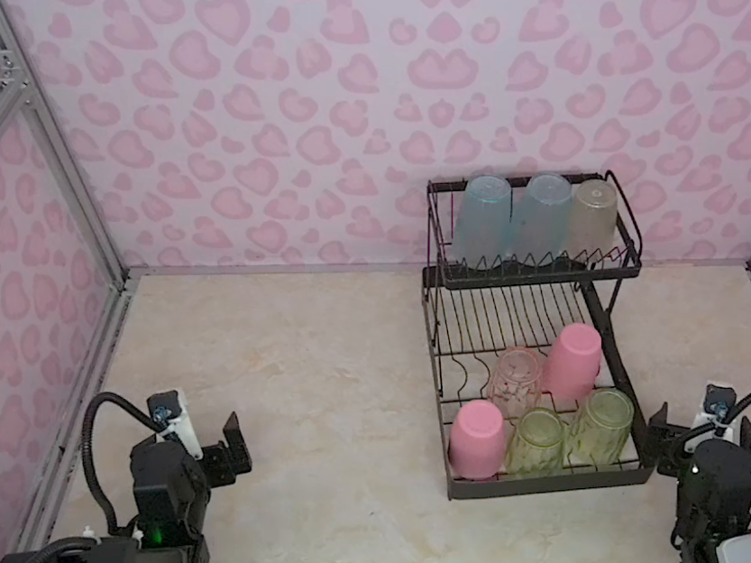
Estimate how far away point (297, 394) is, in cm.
106.3
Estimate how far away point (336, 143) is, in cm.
107.7
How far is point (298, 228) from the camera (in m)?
1.200
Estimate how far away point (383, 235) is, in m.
1.209
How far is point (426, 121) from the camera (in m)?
1.045
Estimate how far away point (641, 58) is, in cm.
97.3
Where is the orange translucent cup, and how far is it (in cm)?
(517, 372), 101.7 cm
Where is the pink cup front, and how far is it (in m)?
(479, 429), 0.876 m
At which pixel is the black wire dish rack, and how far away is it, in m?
(535, 369), 1.039 m
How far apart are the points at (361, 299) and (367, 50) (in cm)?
41.8
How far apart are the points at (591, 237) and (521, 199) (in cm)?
13.6
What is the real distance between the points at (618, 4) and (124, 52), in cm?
68.7
